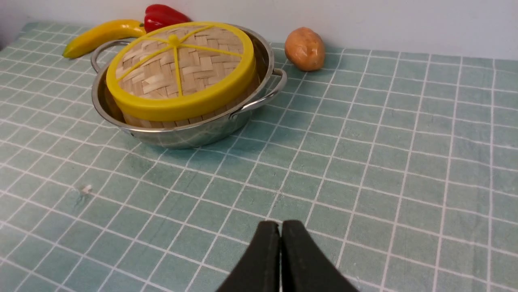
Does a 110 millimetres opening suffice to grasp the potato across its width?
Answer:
yes
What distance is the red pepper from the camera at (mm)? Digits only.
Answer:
731
